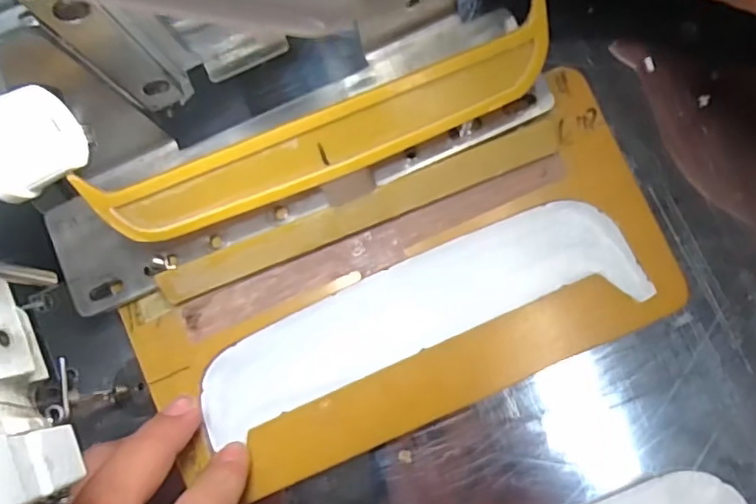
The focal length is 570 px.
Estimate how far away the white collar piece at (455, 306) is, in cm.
24.7
